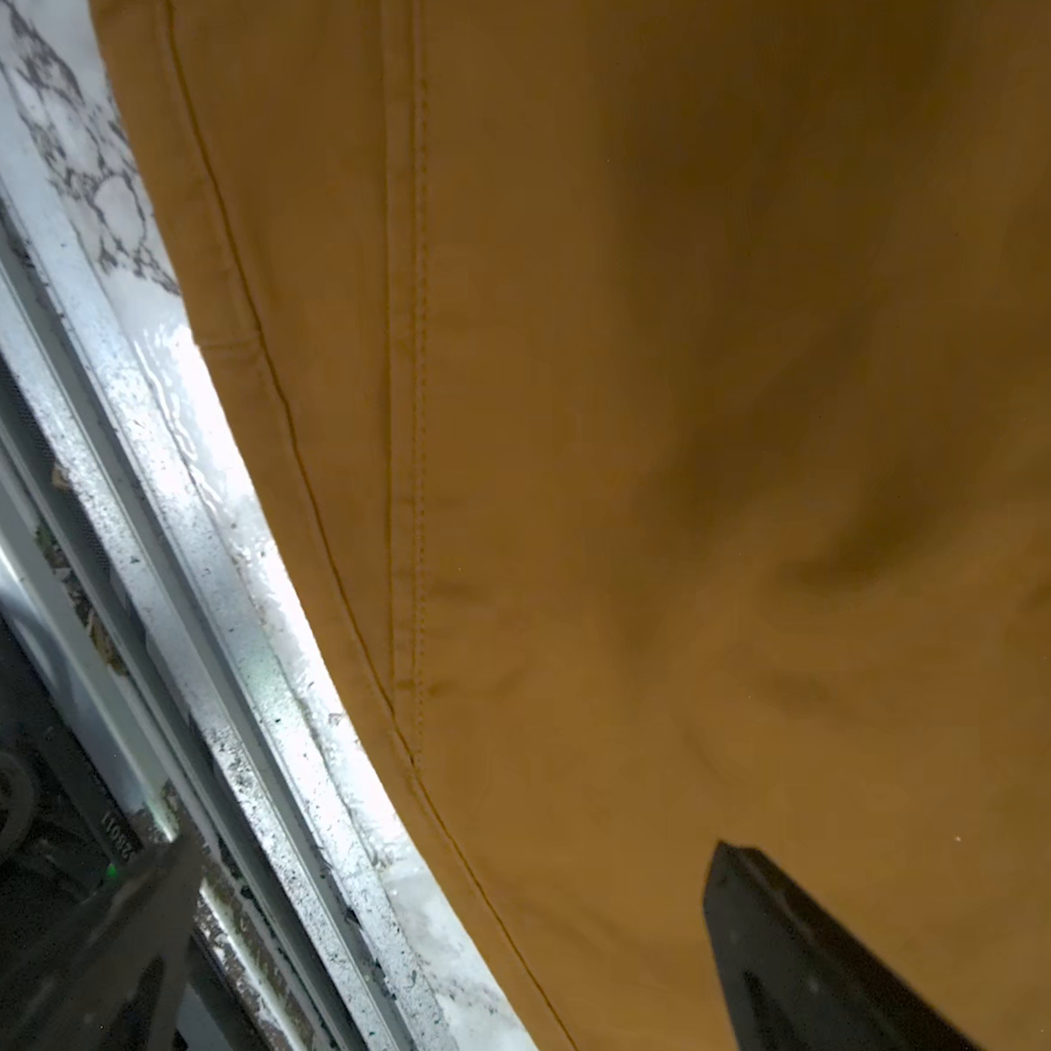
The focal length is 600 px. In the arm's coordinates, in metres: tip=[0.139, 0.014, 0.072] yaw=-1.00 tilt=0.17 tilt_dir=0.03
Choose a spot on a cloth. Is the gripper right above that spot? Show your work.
Cloth: pixel (738, 330)
Going straight down, the gripper lands at: (427, 666)
Offset right in the picture ~ 0.063 m
Offset up in the picture ~ 0.076 m
Picture right, in the arm's axes = (cos(yaw), sin(yaw)) = (cos(-1.00), sin(-1.00)) = (0.540, -0.841)
Picture up, in the arm's axes = (-sin(yaw), cos(yaw)) = (0.841, 0.540)
Move = offset right * picture right + offset up * picture up = 0.063 * (0.540, -0.841) + 0.076 * (0.841, 0.540) = (0.098, -0.012) m
Goal = tip + move = (0.139, 0.014) + (0.098, -0.012) = (0.237, 0.002) m
Distance to move = sqrt(0.098**2 + (-0.012)**2) = 0.099 m
Lined up (within 0.02 m)? 0.099 >= 0.02, so no
